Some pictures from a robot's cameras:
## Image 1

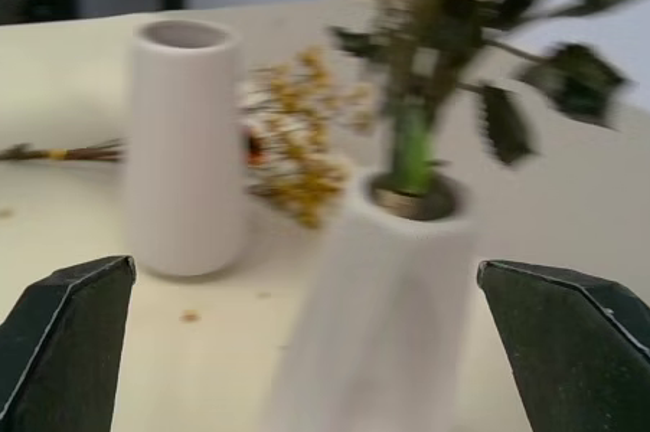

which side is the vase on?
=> Left
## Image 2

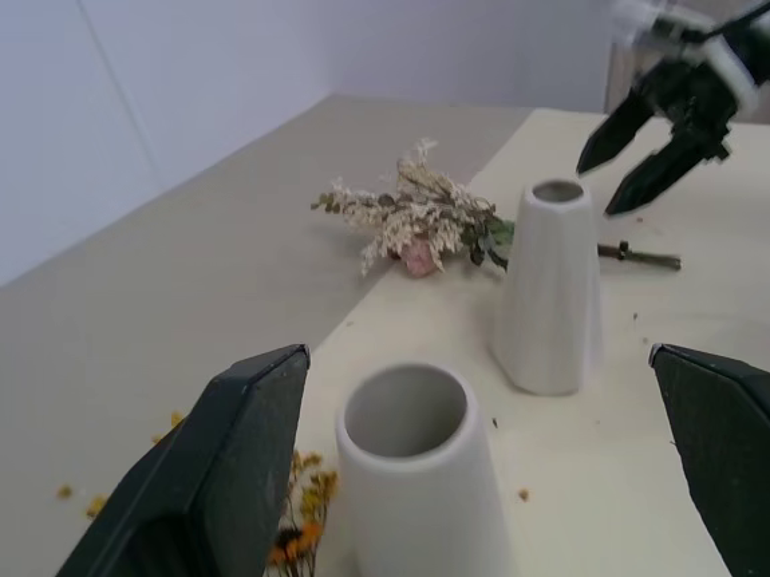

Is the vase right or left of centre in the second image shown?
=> Right
